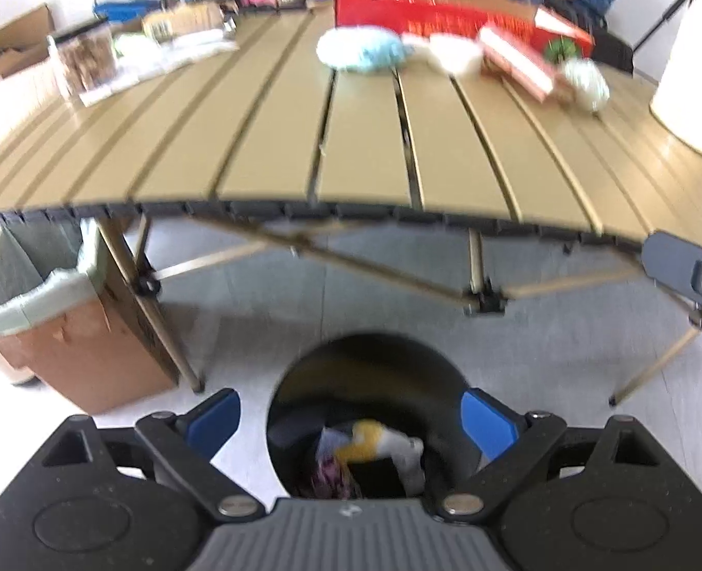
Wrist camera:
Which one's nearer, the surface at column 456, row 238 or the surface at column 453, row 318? the surface at column 453, row 318
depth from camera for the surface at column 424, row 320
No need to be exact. 30 inches
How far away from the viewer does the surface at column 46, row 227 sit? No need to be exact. 20 inches
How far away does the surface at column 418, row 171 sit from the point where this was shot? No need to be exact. 9 inches
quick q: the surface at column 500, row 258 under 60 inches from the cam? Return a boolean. true
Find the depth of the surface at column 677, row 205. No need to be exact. 10 inches
